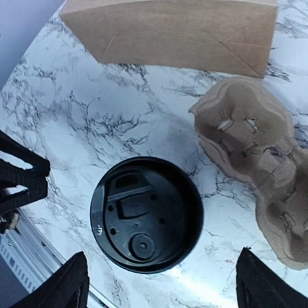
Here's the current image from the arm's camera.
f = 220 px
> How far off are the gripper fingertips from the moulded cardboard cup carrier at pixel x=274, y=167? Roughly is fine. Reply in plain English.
Around 15 centimetres to the moulded cardboard cup carrier at pixel x=274, y=167.
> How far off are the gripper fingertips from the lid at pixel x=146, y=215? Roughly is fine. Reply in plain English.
Around 5 centimetres to the lid at pixel x=146, y=215.
